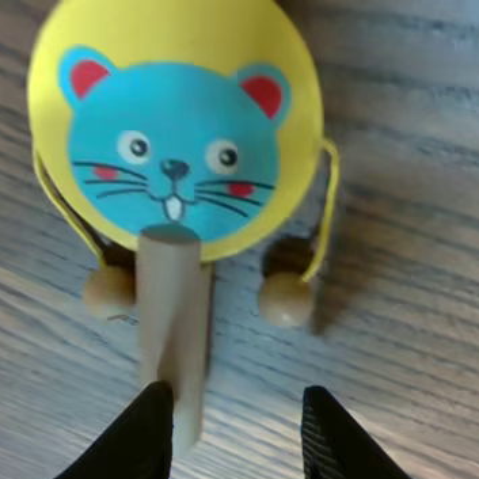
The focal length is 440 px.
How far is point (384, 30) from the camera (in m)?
0.073
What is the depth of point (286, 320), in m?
0.097
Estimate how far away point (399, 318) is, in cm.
10.4
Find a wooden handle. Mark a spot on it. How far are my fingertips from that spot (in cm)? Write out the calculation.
Where the fingertips would meet: at (235, 401), depth ~ 9.5 cm
Wooden handle: at (173, 273), depth ~ 8.8 cm
Forward = object depth - fingertip depth = 8.8 - 9.5 = -0.7 cm
Right of the fingertips ~ -1.2 cm
Down from the fingertips ~ -2.8 cm
Distance = sqrt(forward**2 + right**2 + down**2) = sqrt((-0.7)**2 + (-1.2)**2 + (-2.8)**2) = 3.1 cm
